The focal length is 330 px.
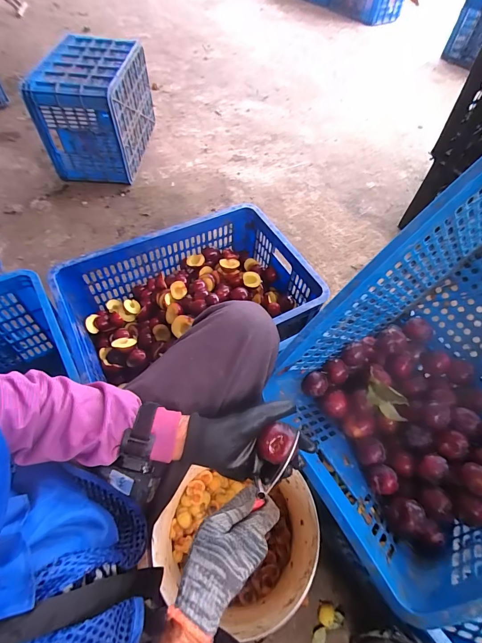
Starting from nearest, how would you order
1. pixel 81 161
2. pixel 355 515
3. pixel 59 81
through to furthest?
pixel 355 515 → pixel 59 81 → pixel 81 161

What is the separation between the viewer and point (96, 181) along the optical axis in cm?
139.8

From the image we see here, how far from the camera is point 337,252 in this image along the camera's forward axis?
1227mm

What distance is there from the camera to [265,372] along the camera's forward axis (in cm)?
47.0

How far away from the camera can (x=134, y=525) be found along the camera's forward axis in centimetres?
39.2

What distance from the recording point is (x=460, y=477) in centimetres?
49.2

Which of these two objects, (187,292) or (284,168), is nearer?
(187,292)

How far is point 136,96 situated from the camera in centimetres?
138.2

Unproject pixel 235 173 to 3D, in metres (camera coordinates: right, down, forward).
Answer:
(-0.023, -0.666, 1.469)

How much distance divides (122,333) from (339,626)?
77.4 cm

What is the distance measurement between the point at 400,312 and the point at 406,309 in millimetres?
15

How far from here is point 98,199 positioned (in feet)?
4.427

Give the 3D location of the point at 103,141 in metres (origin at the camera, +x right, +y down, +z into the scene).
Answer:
(-0.531, -0.696, 1.259)

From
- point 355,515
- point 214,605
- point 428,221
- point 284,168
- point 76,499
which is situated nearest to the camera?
point 214,605

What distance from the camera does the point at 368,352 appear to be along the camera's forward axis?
0.657m

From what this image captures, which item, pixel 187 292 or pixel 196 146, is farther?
pixel 196 146

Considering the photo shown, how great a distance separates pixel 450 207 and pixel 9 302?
0.880m

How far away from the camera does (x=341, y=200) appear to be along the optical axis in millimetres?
1395

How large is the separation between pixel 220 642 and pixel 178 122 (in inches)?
77.23

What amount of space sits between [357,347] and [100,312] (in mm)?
643

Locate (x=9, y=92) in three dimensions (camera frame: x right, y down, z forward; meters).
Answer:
(-1.287, -1.270, 1.809)

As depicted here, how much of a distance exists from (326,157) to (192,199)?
700 mm
